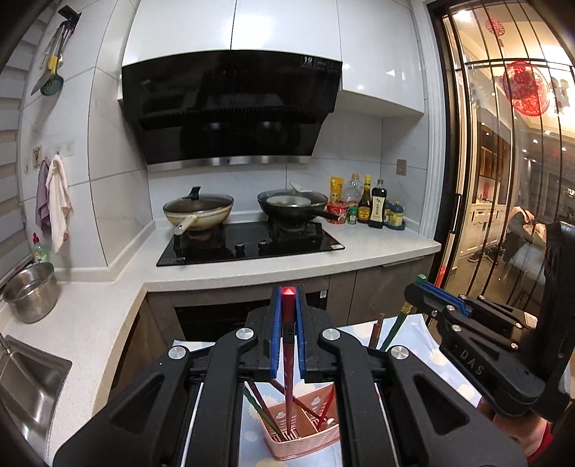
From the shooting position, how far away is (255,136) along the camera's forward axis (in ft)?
3.29

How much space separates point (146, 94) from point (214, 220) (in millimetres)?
607

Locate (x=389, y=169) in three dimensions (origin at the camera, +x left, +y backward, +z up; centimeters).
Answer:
(-65.5, -128.6, 41.4)

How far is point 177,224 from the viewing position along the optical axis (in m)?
0.82

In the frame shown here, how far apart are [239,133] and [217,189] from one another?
34.5 cm

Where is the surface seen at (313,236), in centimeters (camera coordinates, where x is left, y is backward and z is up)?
(-11.2, -99.1, -1.6)

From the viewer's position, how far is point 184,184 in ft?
3.60

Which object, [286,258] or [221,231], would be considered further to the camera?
[221,231]

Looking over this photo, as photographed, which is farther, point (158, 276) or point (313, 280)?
point (313, 280)

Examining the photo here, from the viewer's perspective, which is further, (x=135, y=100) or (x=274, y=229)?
(x=274, y=229)

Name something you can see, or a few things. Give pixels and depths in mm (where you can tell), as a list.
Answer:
- dark barred glass door [503,180]
- red chopstick [286,363]
- steel pot [31,292]
- black hob [248,246]: 905 mm
- lidded wok [198,213]: 796 mm
- black pan [293,206]: 891 mm

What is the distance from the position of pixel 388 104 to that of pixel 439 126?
284 millimetres

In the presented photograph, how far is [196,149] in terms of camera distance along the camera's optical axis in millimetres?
972

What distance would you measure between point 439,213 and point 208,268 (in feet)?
3.63

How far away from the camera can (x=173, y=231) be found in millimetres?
1064

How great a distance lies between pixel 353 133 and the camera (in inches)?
49.39

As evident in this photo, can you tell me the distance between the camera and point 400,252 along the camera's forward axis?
34.37 inches

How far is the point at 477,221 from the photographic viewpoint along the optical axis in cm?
228.3
